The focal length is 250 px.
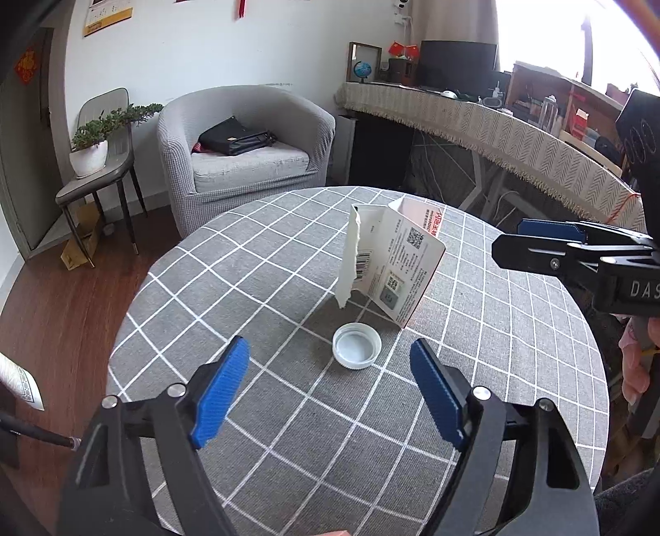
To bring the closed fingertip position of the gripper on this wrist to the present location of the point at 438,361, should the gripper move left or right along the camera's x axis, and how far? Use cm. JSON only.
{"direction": "right", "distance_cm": 4.4}

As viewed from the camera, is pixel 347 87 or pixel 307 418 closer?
pixel 307 418

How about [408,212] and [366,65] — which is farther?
[366,65]

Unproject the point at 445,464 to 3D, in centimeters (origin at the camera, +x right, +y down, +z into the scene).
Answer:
(6.8, 11.1, 10.4)

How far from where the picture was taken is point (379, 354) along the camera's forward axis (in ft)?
0.531

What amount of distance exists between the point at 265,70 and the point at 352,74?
54.6 centimetres

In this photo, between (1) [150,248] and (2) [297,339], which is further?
(1) [150,248]

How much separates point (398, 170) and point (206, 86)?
4.358ft

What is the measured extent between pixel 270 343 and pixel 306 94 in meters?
1.591

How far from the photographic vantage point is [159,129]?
0.644m

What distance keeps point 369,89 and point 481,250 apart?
50.61 inches

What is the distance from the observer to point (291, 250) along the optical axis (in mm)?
235

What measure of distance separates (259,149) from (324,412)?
3.579 ft

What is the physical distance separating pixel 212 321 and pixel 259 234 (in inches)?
4.41

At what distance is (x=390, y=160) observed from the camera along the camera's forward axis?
1.512m

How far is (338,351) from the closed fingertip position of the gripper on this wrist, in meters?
0.031

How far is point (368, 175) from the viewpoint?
152.7 cm

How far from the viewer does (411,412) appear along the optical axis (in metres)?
0.131

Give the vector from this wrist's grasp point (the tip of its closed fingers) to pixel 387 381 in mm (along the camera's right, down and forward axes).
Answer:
(37, 33, 15)

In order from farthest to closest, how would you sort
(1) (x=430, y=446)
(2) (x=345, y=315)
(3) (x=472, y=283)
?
(3) (x=472, y=283)
(2) (x=345, y=315)
(1) (x=430, y=446)

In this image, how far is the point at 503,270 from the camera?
242 mm

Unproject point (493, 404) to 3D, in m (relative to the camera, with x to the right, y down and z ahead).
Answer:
(0.053, 0.042, 0.060)

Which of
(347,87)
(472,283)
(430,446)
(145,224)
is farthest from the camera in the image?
(347,87)

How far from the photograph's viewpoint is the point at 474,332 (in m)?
0.177

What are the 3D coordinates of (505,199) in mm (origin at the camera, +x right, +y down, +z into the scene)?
(796, -330, 896)

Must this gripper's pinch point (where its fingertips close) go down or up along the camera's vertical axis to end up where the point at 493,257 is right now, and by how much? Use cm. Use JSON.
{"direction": "up", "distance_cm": 4.3}

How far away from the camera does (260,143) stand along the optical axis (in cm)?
100.0
